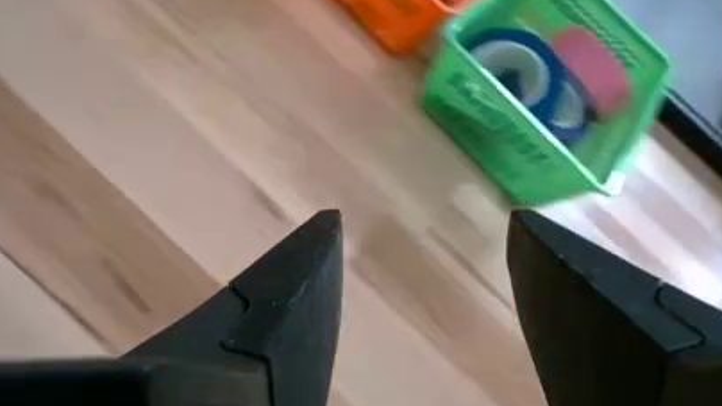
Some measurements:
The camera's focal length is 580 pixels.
What advance is still needed to bring the fingertips level with the green basket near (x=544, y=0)? I need it in centimeters. Leave out the unit. 30.4
In the end effector's frame, what is the left/right and up/down move toward the green basket? I need it in centimeters. Leave out the unit. Count right and up as positive. (+9.9, +0.1)
